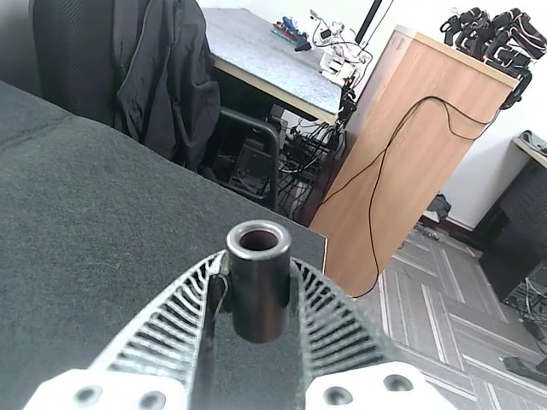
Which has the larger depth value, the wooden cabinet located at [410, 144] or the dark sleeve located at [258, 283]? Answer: The wooden cabinet.
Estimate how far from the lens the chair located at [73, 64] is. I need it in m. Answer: ~0.593 meters.
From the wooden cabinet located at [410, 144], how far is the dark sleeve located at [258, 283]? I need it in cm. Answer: ~134.9 centimeters.
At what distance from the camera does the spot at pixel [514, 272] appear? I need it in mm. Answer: ~2348 millimeters.
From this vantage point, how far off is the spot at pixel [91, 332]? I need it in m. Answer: ~0.229 meters.
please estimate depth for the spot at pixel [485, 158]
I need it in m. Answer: ~2.528 meters.
